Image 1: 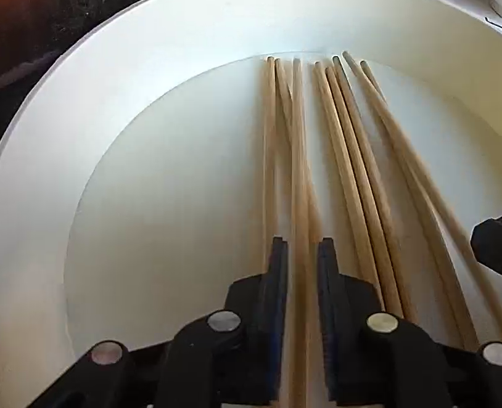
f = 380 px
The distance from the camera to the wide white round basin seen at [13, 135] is 11.6 cm.
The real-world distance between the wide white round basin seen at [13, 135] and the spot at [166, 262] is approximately 8.0 cm.
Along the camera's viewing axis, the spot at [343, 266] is 15.6 cm out.
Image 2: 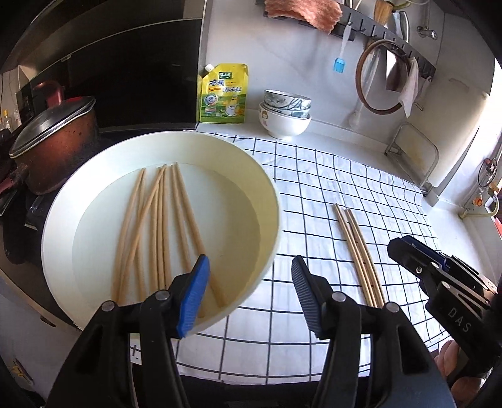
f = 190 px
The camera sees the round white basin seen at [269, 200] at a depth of 21.5 cm.
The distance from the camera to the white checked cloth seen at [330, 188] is 35.9 cm.
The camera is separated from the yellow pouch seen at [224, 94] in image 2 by 44.3 cm.
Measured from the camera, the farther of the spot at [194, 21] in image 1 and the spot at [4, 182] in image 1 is the spot at [194, 21] in image 1.
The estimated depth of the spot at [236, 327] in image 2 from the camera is 17.5 cm.
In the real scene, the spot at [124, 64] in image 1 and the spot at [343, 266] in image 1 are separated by 13.6 cm, point to point.
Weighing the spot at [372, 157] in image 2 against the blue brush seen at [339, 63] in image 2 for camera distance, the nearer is the blue brush seen at [339, 63] in image 2.
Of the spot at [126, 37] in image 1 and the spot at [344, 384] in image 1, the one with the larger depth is the spot at [126, 37] in image 1.
